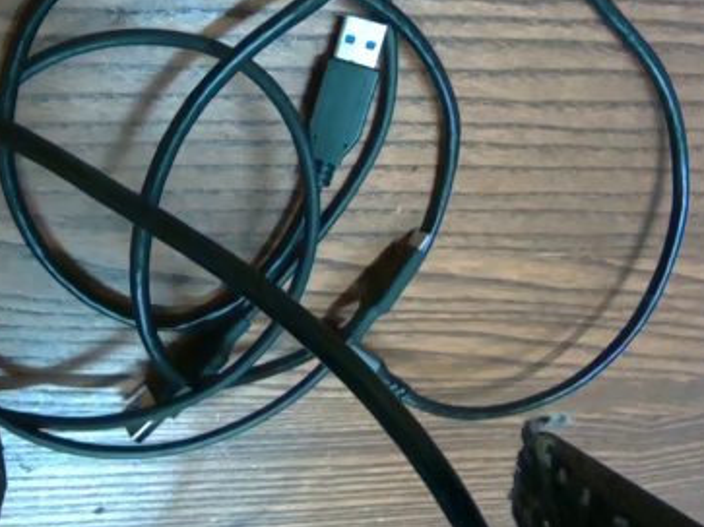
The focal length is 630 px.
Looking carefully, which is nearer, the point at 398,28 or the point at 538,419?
the point at 398,28

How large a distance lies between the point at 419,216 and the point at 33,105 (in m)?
0.123

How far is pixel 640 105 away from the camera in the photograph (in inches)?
9.09

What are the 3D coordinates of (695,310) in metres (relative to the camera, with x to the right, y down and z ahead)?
(0.142, 0.019, 0.284)

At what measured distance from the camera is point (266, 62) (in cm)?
17.3

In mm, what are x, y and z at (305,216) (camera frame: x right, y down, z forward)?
(-14, -14, 182)

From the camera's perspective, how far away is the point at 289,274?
0.197 meters

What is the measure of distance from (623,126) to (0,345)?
0.712ft

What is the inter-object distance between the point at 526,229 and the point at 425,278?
4.1 cm

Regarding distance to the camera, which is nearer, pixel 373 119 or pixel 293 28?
pixel 293 28

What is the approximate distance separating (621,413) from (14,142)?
26.4 cm

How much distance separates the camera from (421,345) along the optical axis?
0.234 m

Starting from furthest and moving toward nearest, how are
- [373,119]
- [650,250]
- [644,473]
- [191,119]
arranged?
1. [644,473]
2. [650,250]
3. [373,119]
4. [191,119]

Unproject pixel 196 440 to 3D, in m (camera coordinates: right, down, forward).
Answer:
(-0.047, 0.054, 0.188)

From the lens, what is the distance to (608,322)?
26.7cm

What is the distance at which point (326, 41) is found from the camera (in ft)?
0.582

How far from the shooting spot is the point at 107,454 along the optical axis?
0.188 metres

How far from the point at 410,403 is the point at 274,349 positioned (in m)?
0.058

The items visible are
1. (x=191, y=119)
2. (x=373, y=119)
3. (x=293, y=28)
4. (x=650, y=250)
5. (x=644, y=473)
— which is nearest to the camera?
(x=191, y=119)

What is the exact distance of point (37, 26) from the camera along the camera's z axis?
5.52 inches

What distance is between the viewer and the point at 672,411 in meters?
0.306

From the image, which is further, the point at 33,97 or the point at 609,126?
the point at 609,126
